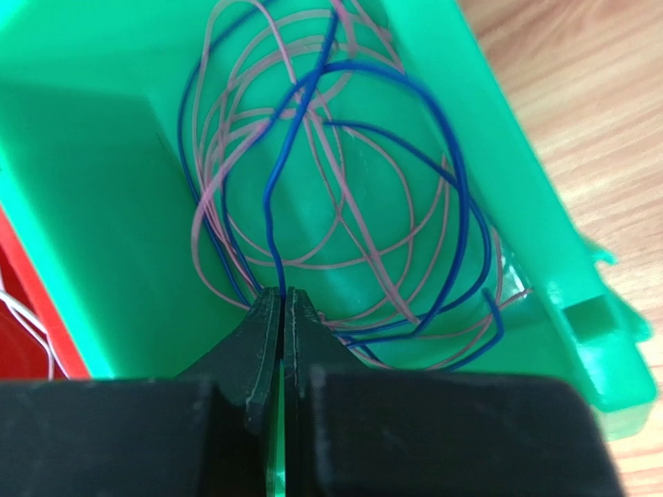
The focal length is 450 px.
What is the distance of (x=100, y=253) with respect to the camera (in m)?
0.13

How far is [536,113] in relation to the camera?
0.480 ft

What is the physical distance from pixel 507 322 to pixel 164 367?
0.383ft

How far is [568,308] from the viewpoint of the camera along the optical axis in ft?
0.27

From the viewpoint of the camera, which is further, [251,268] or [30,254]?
[251,268]

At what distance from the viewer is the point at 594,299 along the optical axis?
81 mm

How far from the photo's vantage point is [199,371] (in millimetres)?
80

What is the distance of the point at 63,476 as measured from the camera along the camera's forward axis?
0.03m

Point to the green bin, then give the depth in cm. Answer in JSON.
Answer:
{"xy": [74, 155], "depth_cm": 13.0}

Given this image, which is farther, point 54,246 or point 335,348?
point 54,246

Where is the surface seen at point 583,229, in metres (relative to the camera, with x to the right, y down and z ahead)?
(0.079, -0.006, 0.150)

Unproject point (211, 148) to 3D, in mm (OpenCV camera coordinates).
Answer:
(-49, -41, 177)

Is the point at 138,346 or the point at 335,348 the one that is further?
the point at 138,346

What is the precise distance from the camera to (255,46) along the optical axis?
0.533 ft

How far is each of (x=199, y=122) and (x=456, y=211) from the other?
0.10m

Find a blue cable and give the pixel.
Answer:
(302, 114)

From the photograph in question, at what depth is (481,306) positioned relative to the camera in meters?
0.16

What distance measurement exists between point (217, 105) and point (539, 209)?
13.1cm

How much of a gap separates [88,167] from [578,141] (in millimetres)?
154
